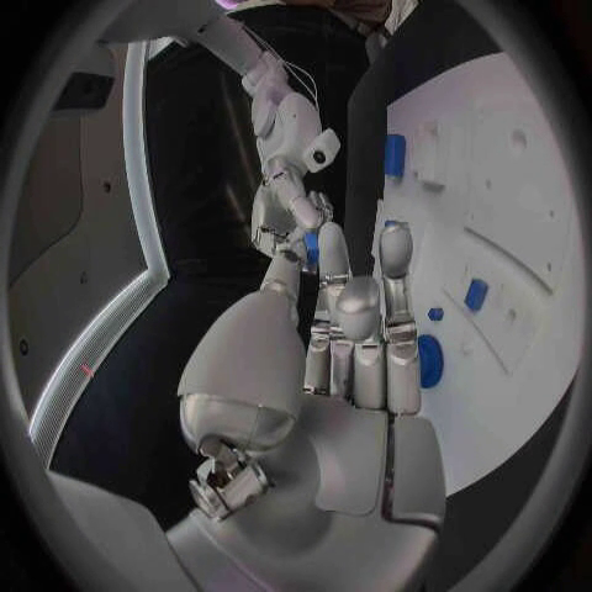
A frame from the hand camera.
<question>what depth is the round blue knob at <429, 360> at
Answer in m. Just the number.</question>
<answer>0.17</answer>
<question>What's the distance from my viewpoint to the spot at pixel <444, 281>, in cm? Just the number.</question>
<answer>16</answer>
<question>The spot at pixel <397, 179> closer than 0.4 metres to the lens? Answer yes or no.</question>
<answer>yes</answer>
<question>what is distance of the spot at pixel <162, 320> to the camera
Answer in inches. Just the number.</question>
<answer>43</answer>
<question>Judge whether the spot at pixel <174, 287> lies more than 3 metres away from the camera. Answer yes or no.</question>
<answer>no</answer>
